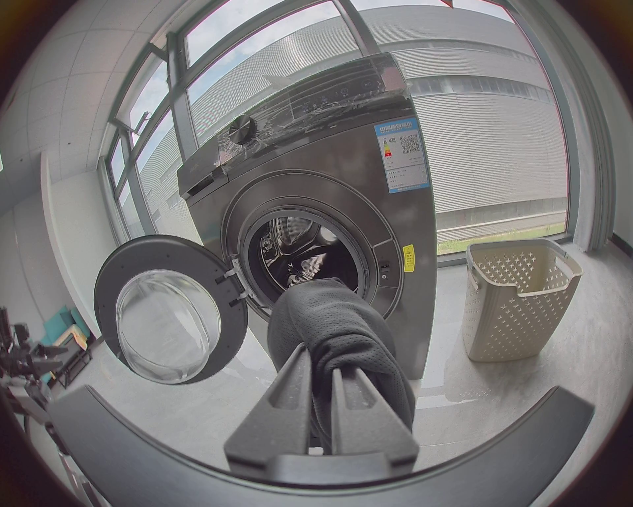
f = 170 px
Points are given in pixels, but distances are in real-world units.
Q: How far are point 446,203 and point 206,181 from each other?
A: 44.2 inches
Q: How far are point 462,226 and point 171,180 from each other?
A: 100.5 inches
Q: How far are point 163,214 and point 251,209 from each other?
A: 85.7 inches
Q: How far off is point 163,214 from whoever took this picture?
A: 64.0 inches
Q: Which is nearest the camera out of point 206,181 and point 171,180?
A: Point 206,181
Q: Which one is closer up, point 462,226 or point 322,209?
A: Point 322,209
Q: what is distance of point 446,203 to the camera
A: 32.3 inches
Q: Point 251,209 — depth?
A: 14.2 inches
